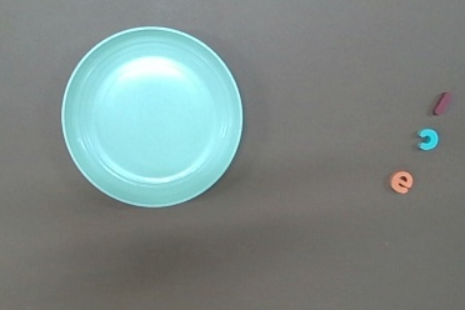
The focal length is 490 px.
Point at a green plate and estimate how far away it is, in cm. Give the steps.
Position in the image: (150, 118)
Edge pixels: (152, 26), (152, 206)
Size in the image = 206 - 26 = 180 px
True size ≈ 19.8 cm
Distance = focal length * true size / size in the image = 490 * 19.8 / 180 = 53.9 cm
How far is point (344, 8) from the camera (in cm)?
54.3
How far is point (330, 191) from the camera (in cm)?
57.3
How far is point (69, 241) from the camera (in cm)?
57.3
